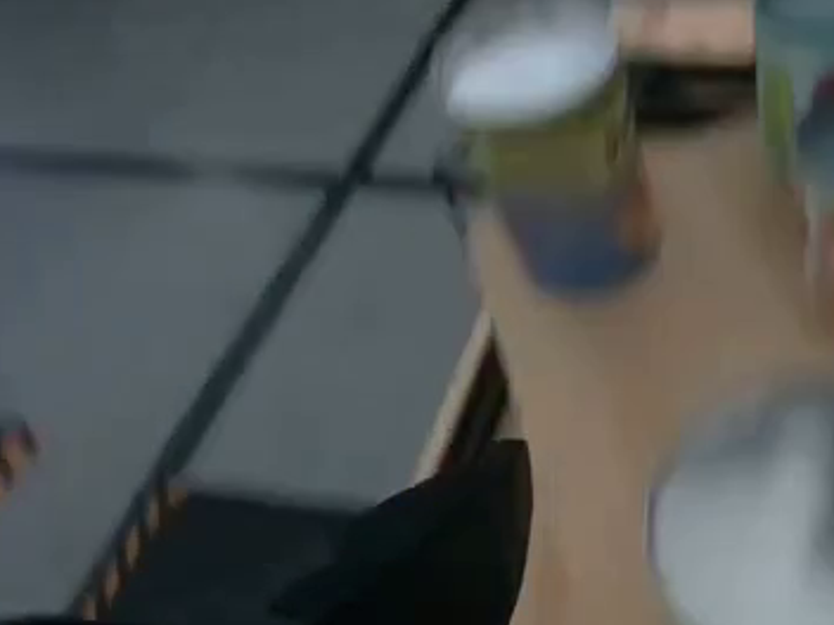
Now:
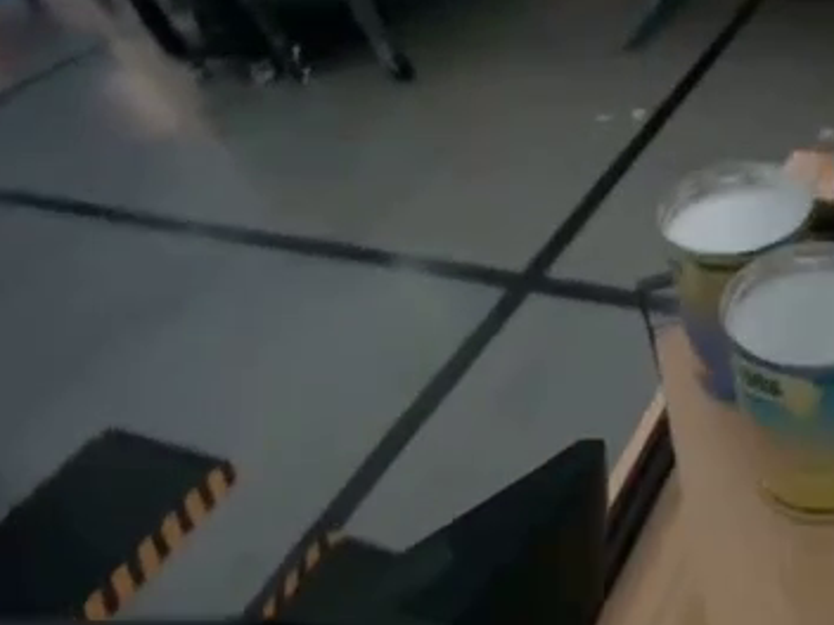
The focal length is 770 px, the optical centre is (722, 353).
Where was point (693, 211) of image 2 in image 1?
[474, 69]
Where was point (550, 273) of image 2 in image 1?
[377, 167]
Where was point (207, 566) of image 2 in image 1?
[21, 543]
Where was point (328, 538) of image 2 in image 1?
[168, 493]
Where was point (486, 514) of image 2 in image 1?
on the gripper
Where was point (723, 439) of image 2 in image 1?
[559, 341]
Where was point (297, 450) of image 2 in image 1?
[111, 402]
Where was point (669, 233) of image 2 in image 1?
[450, 102]
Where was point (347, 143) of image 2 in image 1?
[92, 34]
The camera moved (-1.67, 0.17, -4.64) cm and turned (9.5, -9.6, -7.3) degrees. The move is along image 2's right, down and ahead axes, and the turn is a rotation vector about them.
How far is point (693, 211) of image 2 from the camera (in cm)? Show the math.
Match in image 1: (474, 69)
Lens distortion: small
Without the rotation = (474, 69) rotated by (-9.5, 9.6, 7.3) degrees = (645, 195)
Shift in x = 645 - 693 = -48 px
Pixels from centre = 645 - 722 = -77 px
Depth = (focal length · move right - pixels from centre · move ahead) / shift = (770 · (-1.67) - (-77) · (-4.64)) / (-48) = (-1285.9 - 357.28) / (-48) = -1643.18 / (-48) = 34.2 cm
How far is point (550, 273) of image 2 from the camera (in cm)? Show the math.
Match in image 1: (377, 167)
Lens distortion: small
Without the rotation = (377, 167) rotated by (-9.5, 9.6, 7.3) degrees = (546, 274)
Shift in x = 546 - 550 = -4 px, too small to triangulate
Depth by eye ≈ 218.4 cm
